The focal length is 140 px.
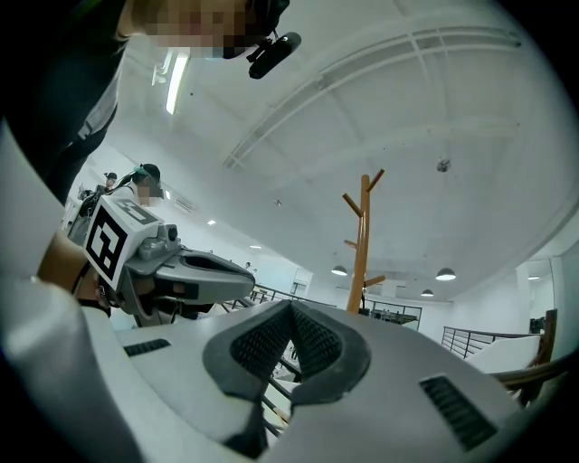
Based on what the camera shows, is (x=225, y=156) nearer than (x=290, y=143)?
No

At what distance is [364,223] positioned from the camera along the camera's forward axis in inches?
16.29

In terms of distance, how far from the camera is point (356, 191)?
9.562ft

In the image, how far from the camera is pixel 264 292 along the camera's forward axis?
476.1cm

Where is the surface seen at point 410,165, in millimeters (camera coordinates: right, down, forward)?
(2142, -1188, 1854)

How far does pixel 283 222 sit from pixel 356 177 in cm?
268.9

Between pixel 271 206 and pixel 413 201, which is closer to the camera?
pixel 413 201

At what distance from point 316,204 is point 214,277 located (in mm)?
3861

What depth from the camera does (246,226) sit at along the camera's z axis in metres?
4.546

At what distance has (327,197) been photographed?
342.5cm

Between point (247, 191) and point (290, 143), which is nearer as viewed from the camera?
point (290, 143)

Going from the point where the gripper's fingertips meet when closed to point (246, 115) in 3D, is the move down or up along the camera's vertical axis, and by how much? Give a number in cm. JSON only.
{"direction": "up", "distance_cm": 216.6}

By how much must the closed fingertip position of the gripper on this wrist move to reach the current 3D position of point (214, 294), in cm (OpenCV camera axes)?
(-6.6, 0.7, 0.8)

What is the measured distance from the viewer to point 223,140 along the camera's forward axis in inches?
101.95

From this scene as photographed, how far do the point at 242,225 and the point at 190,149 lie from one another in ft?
9.108

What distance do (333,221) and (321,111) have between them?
298.7 cm

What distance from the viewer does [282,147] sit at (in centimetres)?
258.0

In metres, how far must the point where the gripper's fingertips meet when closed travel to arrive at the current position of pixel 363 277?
0.323

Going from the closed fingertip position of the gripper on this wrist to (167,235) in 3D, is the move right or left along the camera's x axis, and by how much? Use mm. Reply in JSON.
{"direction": "left", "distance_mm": 133}

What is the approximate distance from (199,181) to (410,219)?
5.987 metres

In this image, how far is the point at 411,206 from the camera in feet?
8.356

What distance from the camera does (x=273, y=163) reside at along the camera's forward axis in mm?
3023

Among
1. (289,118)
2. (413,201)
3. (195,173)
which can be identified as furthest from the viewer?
(195,173)

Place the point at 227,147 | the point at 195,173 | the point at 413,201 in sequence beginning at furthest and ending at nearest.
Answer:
the point at 195,173, the point at 227,147, the point at 413,201

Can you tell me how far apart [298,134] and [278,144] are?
0.507m

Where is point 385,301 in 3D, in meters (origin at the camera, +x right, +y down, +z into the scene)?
(4.451, 3.268, 5.268)

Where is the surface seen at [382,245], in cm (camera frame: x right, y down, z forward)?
(317.9, 47.1, 425.0)
